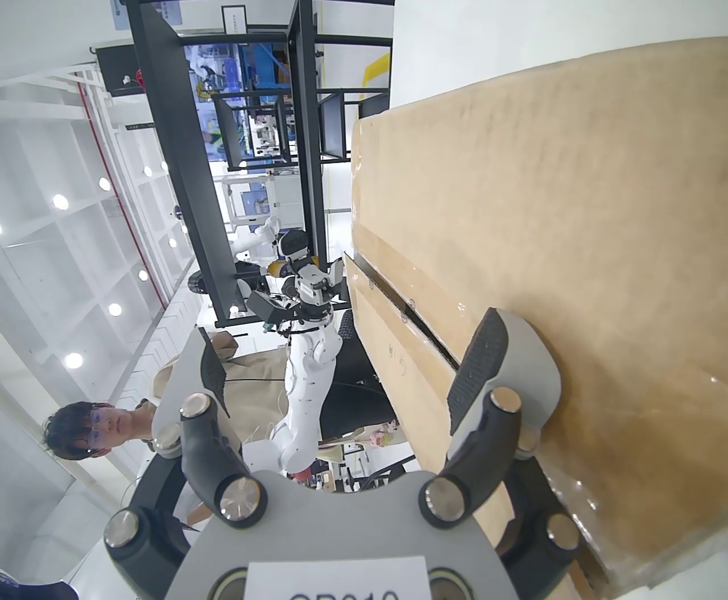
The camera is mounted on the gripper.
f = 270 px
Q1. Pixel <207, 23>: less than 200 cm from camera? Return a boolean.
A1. False

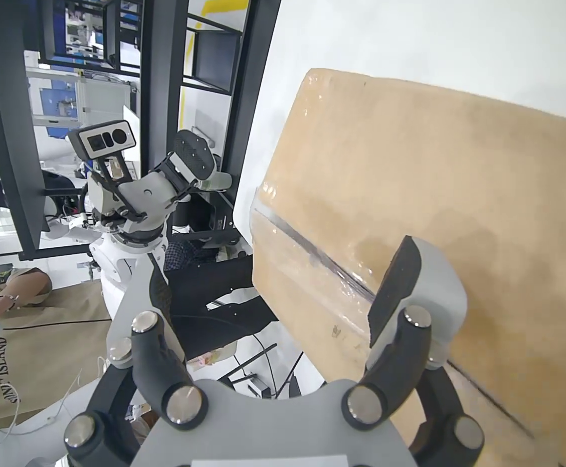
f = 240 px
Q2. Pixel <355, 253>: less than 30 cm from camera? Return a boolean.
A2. True

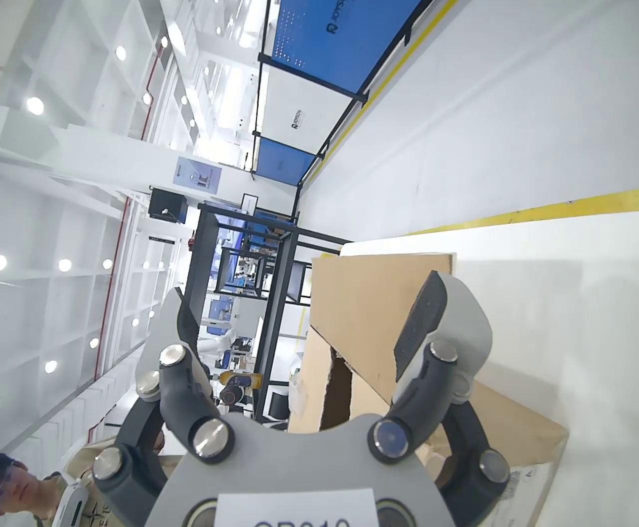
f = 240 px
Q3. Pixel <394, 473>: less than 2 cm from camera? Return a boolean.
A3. False

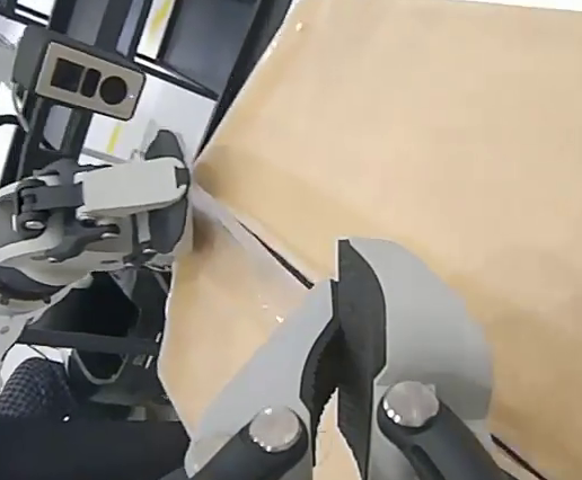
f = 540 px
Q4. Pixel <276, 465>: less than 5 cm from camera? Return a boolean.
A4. False

